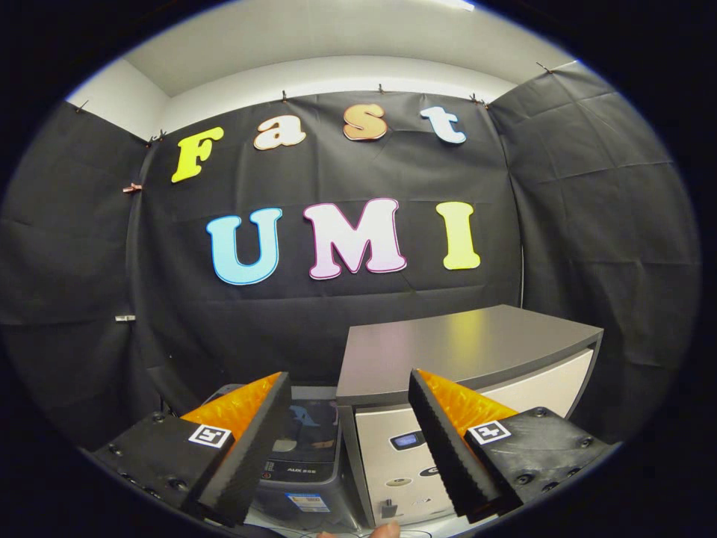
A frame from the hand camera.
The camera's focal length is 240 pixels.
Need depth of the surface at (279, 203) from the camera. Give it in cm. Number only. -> 89.4
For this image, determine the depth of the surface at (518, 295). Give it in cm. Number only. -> 89.4
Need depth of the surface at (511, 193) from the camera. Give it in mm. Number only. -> 924
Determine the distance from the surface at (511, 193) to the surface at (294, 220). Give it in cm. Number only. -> 97.2
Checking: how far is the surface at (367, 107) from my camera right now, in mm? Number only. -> 955
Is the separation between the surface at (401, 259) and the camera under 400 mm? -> no
